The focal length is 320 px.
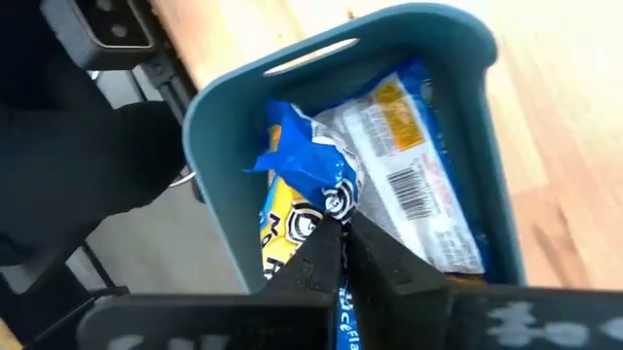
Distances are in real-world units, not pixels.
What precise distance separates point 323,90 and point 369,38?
0.058m

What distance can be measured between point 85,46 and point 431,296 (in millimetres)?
235

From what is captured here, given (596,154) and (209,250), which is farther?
(209,250)

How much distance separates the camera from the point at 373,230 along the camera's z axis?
3.36 inches

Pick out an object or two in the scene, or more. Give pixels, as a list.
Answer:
- blue noodle packet (304, 180)
- blue strip (342, 301)

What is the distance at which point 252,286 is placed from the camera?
0.562 feet

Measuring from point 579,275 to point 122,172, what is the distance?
20.96 inches

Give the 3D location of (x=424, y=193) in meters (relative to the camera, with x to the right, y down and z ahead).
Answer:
(0.059, 0.009, 0.165)

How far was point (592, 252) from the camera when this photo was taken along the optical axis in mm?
181

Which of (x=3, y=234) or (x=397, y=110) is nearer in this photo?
(x=397, y=110)

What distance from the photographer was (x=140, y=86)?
39.85 inches

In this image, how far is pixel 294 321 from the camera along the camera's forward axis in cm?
3.7

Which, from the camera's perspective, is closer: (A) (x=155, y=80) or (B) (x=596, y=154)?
(B) (x=596, y=154)

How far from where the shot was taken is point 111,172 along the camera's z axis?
1.522ft

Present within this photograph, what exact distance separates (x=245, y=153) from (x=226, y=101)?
36 millimetres

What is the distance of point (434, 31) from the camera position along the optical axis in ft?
0.414

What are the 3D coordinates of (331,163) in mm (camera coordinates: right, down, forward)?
(6, -4, 105)

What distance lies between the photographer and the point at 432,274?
2.41 inches
